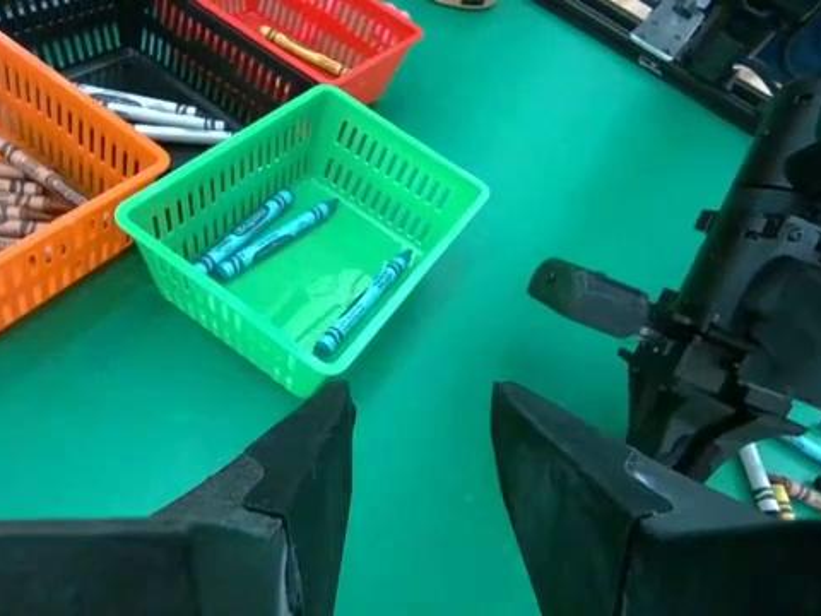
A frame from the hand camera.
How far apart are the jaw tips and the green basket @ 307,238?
Around 0.218 metres to the green basket @ 307,238.
